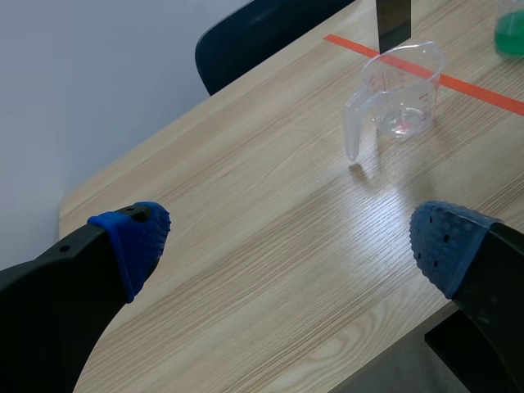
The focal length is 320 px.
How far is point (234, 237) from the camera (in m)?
0.43
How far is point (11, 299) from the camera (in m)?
0.06
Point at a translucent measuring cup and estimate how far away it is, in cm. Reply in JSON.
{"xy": [401, 78], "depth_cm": 41.9}
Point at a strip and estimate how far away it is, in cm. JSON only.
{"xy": [452, 82], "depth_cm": 44.9}
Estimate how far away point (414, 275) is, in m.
0.31
